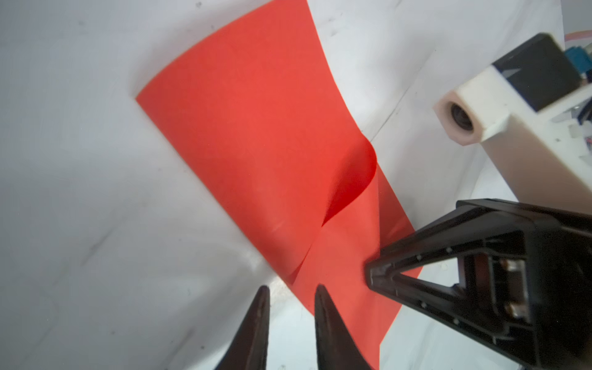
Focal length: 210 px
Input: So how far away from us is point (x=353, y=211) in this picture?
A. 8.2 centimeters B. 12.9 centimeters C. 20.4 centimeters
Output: B.
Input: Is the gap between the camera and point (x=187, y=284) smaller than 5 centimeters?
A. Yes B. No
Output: B.
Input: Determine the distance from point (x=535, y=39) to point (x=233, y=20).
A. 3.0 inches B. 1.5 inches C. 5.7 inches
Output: C.
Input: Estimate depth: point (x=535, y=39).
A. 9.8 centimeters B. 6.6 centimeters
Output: A.
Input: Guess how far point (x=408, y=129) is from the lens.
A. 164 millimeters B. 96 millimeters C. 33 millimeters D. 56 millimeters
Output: A.
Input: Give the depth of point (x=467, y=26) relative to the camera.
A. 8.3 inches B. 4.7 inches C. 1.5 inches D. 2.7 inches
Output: A.
